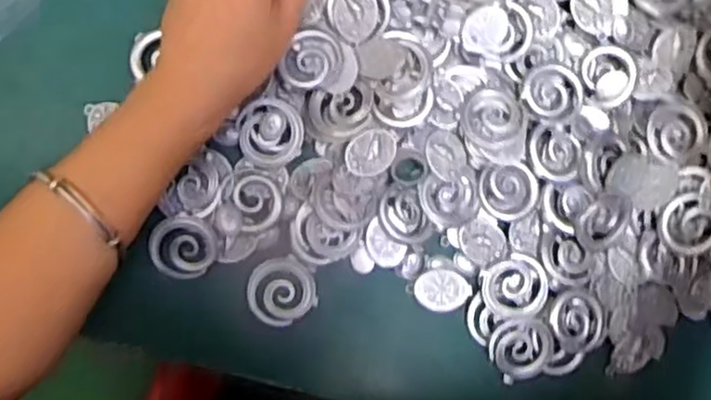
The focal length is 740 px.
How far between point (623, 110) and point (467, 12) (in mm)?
117

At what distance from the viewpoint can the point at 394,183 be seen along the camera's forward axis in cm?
44.2

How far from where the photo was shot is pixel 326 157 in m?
0.444

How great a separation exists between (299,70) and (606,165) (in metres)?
0.193

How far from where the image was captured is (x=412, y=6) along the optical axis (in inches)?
17.34

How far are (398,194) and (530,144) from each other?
0.086 metres

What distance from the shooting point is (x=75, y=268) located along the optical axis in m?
0.399

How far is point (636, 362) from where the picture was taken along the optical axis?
459mm

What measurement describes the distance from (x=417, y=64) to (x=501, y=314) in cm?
15.9

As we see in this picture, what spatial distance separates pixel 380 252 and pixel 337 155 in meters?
0.064

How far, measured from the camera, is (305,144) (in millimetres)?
444

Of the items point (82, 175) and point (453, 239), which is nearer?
point (82, 175)

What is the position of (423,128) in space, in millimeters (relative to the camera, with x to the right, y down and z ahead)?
(41, -43, 443)

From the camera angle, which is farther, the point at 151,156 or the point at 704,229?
the point at 704,229

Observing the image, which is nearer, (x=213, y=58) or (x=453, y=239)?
(x=213, y=58)

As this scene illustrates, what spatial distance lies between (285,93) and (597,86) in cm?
19.2

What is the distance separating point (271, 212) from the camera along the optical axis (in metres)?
0.433

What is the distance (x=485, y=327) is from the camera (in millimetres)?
452

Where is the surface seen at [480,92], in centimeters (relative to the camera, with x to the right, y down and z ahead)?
(7.6, -6.5, 44.5)

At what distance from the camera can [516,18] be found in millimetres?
457

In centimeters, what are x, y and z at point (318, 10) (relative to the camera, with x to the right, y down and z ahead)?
(-2.2, -11.0, 43.0)
